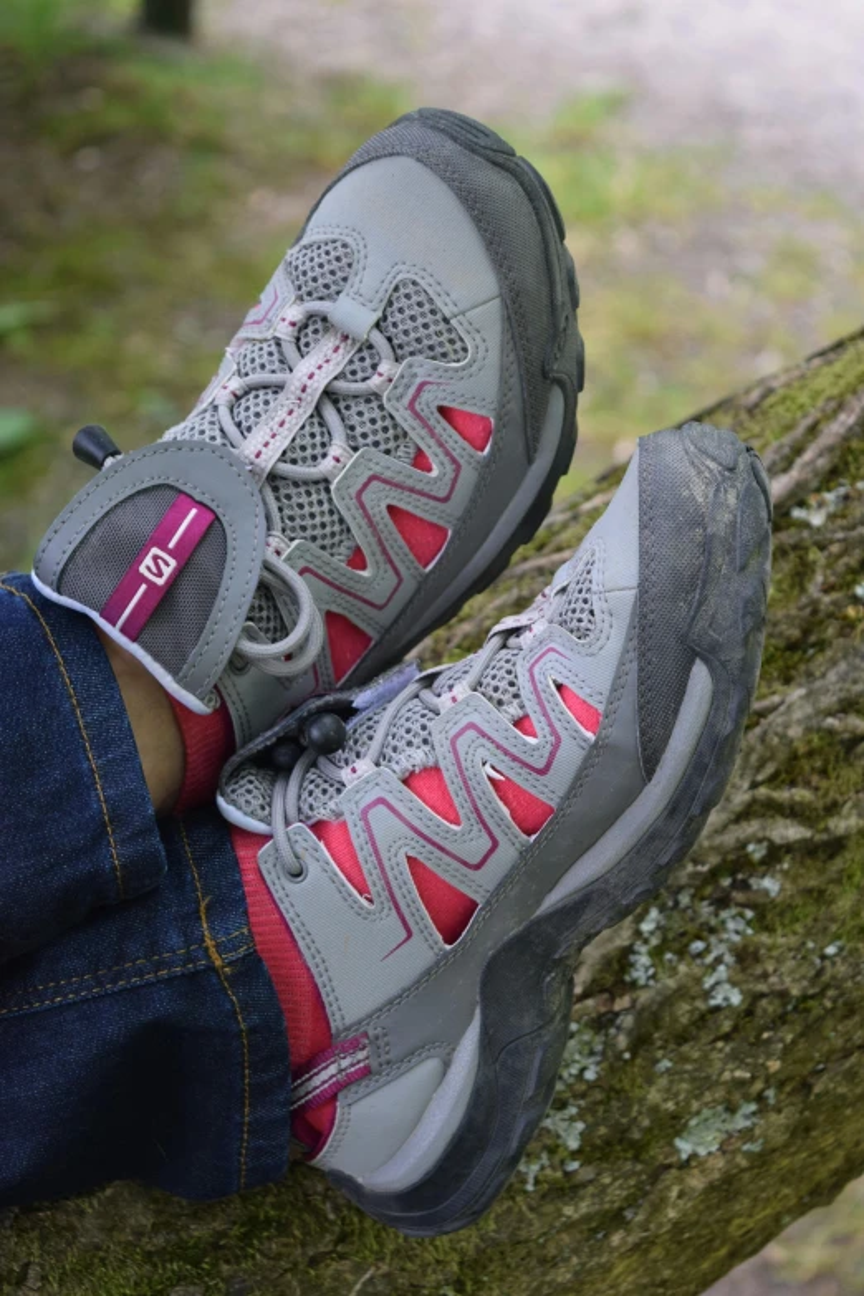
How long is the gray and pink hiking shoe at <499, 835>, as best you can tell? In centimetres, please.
Around 26.0 cm, longest side.
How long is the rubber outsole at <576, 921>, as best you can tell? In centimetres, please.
Around 26.0 cm, longest side.
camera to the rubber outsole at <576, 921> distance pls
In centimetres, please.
Roughly 56.9 cm from the viewpoint.
